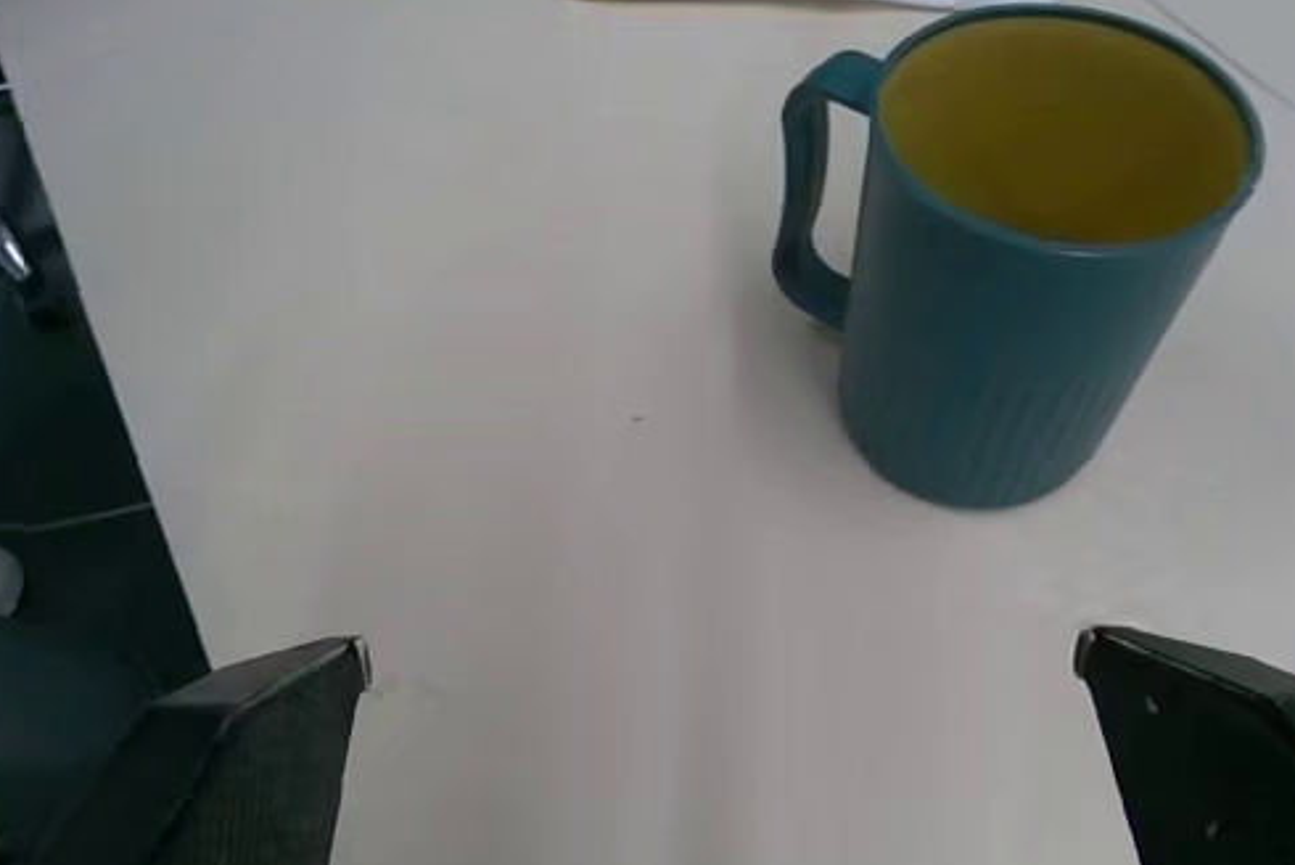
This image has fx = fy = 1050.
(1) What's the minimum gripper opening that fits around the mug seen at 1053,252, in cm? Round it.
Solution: Approx. 10 cm.
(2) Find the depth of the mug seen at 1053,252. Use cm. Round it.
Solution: Approx. 20 cm.
